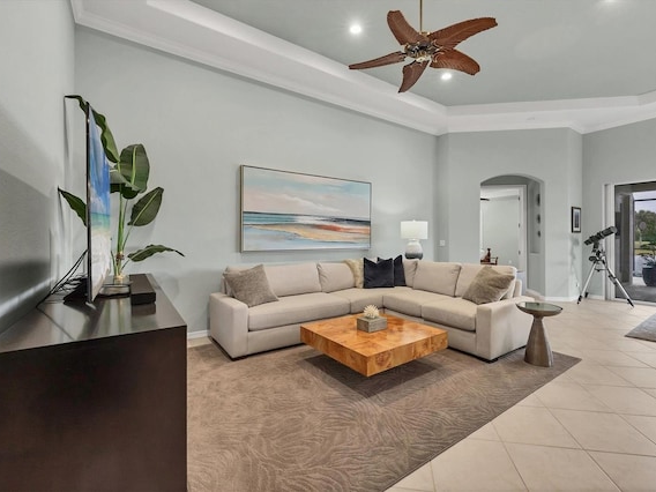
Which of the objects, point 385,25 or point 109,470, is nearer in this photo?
point 109,470

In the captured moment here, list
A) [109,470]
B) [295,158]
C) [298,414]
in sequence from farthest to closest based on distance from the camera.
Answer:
[295,158] > [298,414] > [109,470]

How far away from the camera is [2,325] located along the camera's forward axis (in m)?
1.29

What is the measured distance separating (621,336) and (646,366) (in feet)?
3.52

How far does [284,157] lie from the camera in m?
4.53

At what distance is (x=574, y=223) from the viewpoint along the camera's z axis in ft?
20.1

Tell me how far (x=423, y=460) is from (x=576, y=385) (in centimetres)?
176

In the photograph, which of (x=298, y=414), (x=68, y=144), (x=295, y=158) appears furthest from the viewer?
(x=295, y=158)

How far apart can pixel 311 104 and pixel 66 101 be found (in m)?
2.89

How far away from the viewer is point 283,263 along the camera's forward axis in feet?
14.8

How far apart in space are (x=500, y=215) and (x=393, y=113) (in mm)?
6669

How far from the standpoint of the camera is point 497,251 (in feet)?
34.2

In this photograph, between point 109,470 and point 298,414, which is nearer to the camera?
point 109,470

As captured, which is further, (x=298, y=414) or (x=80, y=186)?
(x=80, y=186)

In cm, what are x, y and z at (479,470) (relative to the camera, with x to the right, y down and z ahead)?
(82, 121, 171)

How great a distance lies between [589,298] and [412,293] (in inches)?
178

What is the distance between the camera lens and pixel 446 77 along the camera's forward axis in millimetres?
4736

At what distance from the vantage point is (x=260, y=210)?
4.29 meters

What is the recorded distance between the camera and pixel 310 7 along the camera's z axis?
130 inches

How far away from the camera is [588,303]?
5.82 m

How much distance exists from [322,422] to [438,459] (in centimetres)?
74

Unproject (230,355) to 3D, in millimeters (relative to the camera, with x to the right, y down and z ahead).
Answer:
(-960, 1083, 3249)

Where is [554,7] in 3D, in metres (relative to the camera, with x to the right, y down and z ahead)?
(2.33, -2.45, 3.23)
